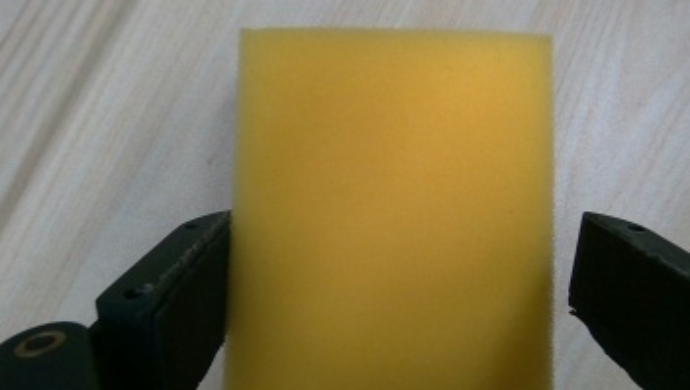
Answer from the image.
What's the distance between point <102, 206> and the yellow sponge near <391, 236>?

I'd say 92 mm.

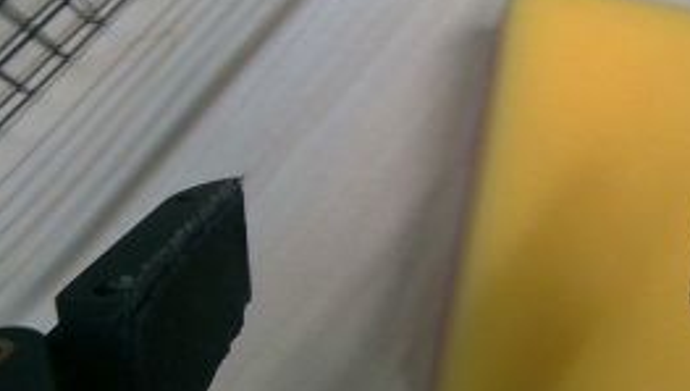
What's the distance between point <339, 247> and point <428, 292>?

I'd say 26 mm.

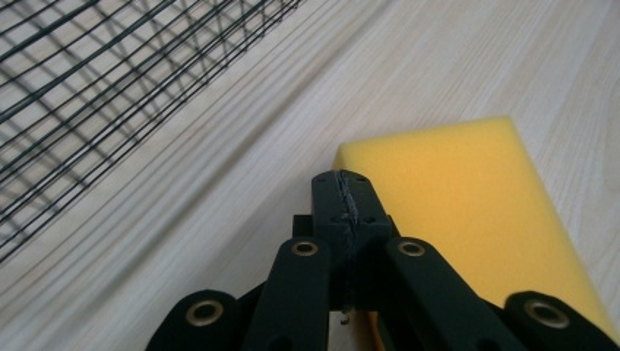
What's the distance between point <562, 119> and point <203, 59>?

I'd say 186 mm.

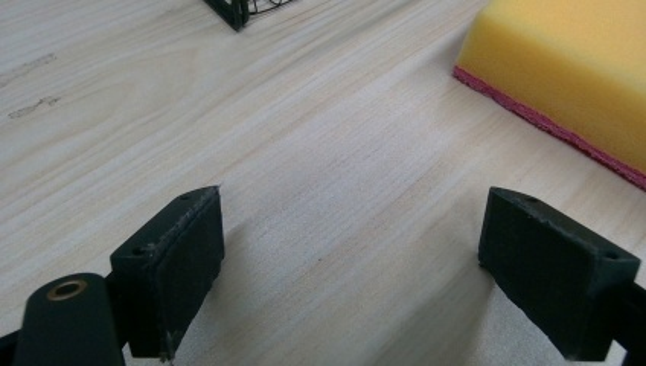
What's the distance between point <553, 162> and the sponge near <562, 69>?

I'd say 33 mm.

